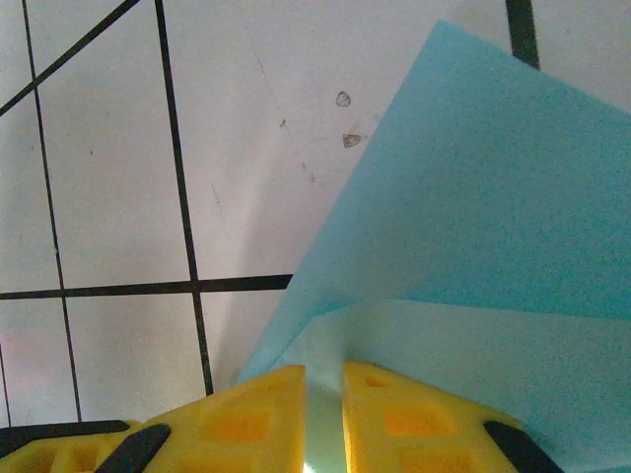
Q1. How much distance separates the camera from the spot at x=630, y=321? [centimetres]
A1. The camera is 5.9 centimetres from the spot at x=630, y=321.

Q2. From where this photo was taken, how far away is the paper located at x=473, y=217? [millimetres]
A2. About 71 millimetres from the camera.

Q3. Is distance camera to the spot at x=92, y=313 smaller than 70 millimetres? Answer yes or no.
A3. no

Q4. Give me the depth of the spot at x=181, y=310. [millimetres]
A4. The spot at x=181, y=310 sits about 131 millimetres away.

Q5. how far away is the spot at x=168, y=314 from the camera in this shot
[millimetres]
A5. The camera is 136 millimetres from the spot at x=168, y=314.

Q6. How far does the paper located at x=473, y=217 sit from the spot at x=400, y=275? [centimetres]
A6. About 1.8 centimetres.

